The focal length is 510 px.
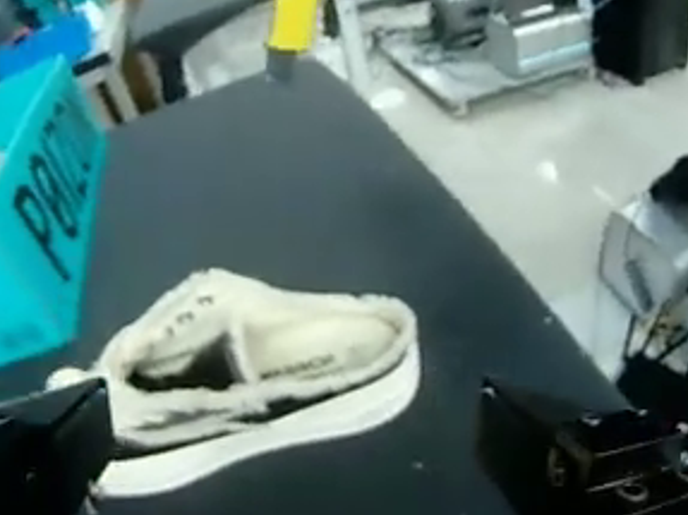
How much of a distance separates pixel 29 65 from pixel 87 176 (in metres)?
0.969

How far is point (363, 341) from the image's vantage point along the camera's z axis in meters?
0.328

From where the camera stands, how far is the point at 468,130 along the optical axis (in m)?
1.819

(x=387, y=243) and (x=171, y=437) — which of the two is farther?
(x=387, y=243)

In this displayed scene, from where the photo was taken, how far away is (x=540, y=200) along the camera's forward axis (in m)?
1.483

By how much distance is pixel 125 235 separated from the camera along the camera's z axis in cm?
51.4

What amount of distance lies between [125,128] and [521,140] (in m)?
1.418

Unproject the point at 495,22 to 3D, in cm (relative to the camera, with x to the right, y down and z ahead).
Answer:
(61.8, -90.9, 179.4)

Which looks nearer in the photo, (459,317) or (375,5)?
(459,317)

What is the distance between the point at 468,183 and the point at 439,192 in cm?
119.2

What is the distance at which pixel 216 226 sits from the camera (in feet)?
1.621

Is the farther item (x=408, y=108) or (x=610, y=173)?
(x=408, y=108)

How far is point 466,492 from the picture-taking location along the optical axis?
0.898 ft

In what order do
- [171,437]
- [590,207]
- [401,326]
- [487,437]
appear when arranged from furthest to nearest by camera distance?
[590,207] → [401,326] → [171,437] → [487,437]

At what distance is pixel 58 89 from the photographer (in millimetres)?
529

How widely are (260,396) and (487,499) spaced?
0.485 ft

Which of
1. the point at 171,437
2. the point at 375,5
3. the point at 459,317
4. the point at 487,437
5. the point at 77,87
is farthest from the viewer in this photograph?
the point at 375,5

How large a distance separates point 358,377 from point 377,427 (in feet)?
0.175

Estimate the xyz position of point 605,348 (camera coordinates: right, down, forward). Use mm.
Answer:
(575, 208, 999)

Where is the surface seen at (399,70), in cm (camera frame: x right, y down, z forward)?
(27.0, -86.4, 224.8)

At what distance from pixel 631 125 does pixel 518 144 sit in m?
0.485

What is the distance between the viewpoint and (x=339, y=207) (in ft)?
1.575

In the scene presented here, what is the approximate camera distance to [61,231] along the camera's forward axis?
0.446 meters
